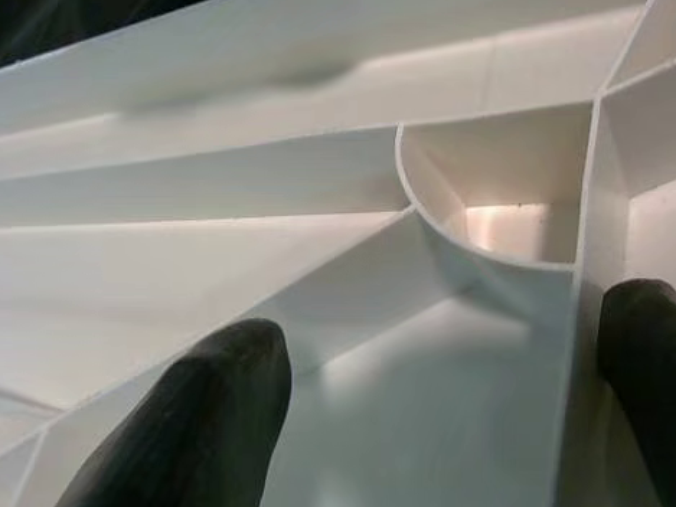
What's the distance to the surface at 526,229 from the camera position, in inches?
5.2 inches.
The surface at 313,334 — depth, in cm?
14.4 centimeters.
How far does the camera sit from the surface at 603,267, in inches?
4.2 inches.
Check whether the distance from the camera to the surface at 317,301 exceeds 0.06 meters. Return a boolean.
True
